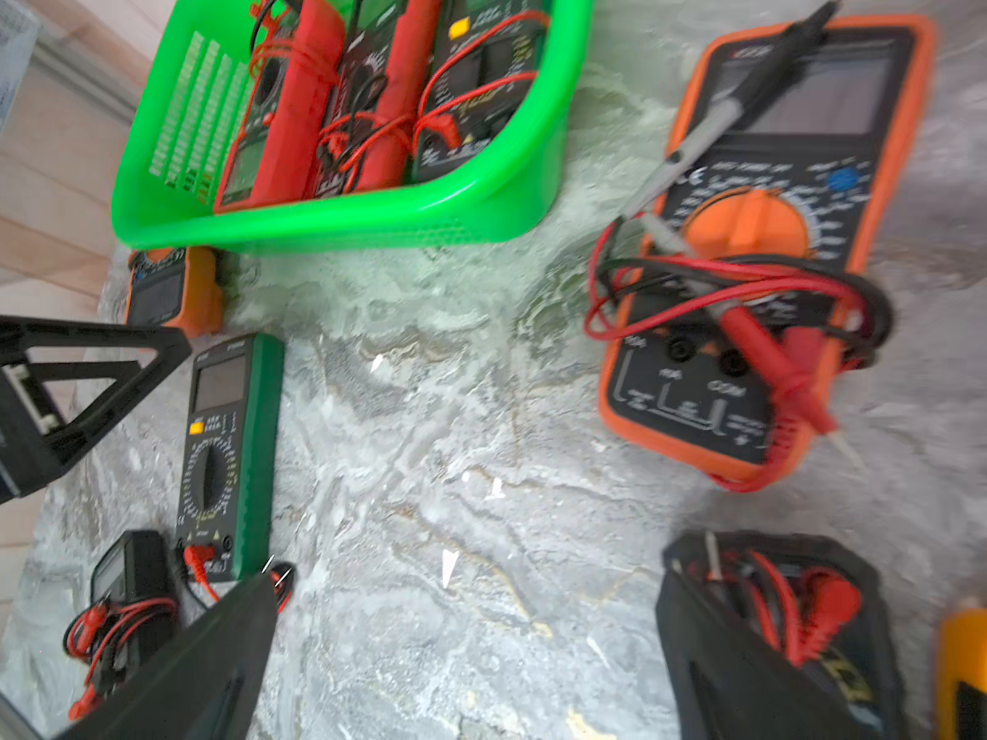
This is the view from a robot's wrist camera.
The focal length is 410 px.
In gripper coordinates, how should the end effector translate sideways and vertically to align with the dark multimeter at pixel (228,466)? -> Left by 7.1 inches, down by 4.4 inches.
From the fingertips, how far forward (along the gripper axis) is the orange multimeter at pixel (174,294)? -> 11.3 inches.
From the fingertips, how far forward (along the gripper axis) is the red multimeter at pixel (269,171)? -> 10.4 inches.
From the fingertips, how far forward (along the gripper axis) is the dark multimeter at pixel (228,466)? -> 7.0 inches.
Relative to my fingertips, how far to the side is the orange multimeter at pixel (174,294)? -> Left by 10.3 inches.
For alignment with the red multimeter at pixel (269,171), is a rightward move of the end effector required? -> No.
